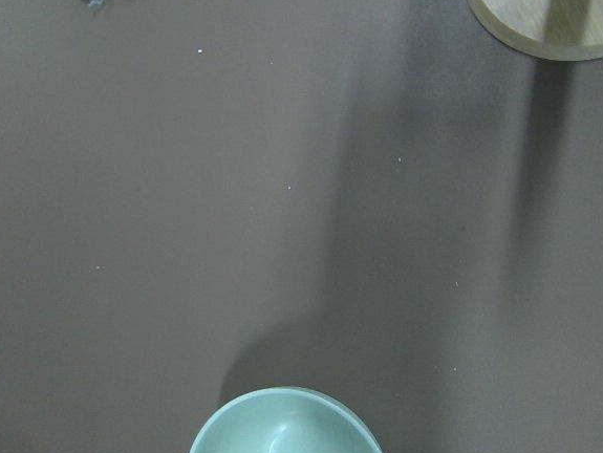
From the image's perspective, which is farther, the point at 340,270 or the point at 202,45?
the point at 202,45

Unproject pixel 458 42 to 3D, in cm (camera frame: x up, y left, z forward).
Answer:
(13.1, -11.2, 34.2)

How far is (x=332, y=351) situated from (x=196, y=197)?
0.519ft

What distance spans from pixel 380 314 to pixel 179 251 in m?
0.163

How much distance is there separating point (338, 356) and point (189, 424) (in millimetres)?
129

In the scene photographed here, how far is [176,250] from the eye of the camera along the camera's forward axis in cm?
38.5

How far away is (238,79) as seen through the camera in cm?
38.1

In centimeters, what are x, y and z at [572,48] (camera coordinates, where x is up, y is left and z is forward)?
(11.7, -17.8, 31.5)

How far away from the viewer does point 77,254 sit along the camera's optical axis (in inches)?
16.00

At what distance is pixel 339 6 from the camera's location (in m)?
0.365

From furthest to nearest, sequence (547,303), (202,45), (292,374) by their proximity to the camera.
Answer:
(202,45), (292,374), (547,303)

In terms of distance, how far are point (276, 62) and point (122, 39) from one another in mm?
139

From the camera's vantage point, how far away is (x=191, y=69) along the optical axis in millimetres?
391

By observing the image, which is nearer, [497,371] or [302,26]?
[497,371]

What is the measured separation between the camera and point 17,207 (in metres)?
0.423

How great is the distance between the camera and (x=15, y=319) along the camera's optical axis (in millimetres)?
417

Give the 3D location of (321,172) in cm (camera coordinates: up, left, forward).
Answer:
(4.0, -1.5, 36.1)

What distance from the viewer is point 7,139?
430mm

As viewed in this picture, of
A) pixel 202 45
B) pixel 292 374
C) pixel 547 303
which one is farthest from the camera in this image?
pixel 202 45

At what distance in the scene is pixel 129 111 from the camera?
402 millimetres

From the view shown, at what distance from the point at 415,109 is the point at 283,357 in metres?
0.205

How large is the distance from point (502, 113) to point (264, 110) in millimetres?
173

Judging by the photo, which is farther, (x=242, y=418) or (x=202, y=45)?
(x=202, y=45)
